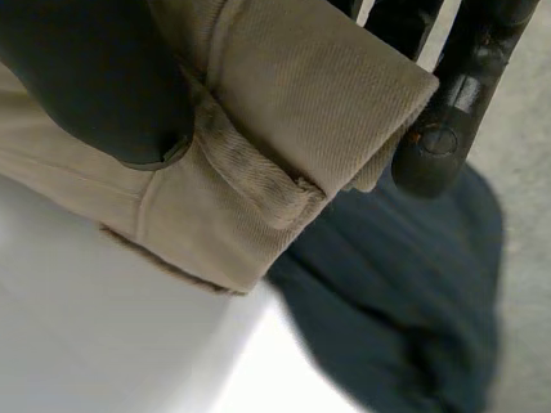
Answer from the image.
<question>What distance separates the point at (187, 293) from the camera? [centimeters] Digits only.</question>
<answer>24.9</answer>
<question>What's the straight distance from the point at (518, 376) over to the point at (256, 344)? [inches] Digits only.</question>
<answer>26.1</answer>
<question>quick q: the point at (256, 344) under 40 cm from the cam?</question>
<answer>Yes.</answer>
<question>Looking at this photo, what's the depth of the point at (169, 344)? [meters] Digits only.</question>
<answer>0.226</answer>
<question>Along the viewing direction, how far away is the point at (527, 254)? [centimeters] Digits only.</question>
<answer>68.9</answer>
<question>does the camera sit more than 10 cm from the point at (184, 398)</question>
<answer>Yes.</answer>
